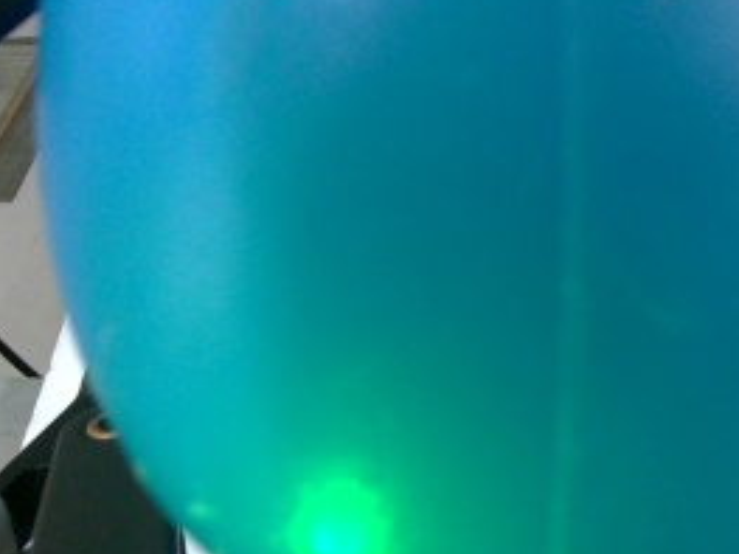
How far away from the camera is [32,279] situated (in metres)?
1.16

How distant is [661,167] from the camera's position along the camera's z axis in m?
0.05

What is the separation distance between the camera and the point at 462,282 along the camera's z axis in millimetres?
51

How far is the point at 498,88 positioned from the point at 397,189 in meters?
0.01

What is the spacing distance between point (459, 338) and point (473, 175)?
0.045 ft

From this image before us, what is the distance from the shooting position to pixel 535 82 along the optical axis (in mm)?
47

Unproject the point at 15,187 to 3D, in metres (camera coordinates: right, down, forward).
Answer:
(-0.779, -0.198, 1.321)

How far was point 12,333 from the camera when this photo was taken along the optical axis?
42.49 inches

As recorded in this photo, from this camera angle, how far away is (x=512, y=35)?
0.05 m

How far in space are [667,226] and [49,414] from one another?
0.927 ft

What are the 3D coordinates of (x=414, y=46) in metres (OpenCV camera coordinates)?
(0.003, -0.018, 0.047)

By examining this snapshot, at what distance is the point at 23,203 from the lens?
1.29m

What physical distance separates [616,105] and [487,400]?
0.03m

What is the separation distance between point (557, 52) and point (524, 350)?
0.02 m

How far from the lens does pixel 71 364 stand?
0.936ft

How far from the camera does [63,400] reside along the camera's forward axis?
0.27 m

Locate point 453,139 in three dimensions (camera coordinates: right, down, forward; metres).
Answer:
(0.007, -0.011, 0.048)
